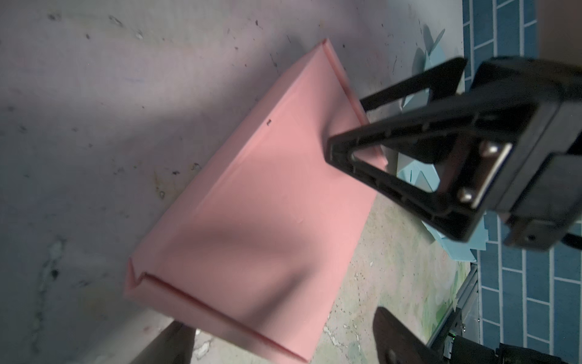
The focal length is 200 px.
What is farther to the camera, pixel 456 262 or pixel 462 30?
pixel 462 30

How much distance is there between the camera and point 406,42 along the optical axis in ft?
1.042

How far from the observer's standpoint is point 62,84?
0.087 metres

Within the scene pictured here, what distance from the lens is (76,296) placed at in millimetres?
82

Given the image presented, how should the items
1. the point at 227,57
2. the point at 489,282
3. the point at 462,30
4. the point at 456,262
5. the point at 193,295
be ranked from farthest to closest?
the point at 489,282, the point at 462,30, the point at 456,262, the point at 227,57, the point at 193,295

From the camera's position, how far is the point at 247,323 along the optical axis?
0.087 m

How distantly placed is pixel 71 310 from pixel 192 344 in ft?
0.179

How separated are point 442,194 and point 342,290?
0.449 ft

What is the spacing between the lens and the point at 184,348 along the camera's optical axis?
0.244ft

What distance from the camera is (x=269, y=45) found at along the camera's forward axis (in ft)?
0.519

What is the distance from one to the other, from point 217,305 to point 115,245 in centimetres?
5.8

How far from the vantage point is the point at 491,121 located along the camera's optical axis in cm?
8.5

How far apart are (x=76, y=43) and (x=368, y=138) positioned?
0.463 ft

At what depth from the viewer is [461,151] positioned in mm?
96

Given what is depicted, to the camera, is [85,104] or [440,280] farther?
[440,280]

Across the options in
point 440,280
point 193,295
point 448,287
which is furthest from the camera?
point 448,287

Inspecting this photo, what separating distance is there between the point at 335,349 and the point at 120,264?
0.641 ft

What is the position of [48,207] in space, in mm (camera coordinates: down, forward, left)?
(10, 80, 101)

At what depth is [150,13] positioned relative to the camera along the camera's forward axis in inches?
4.34

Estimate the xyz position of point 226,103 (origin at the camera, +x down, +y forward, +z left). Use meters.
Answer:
(-0.046, 0.133, 0.042)

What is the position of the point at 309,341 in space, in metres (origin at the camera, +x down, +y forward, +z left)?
(0.087, 0.113, -0.010)

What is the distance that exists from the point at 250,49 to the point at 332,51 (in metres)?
0.056

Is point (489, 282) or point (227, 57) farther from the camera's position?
point (489, 282)
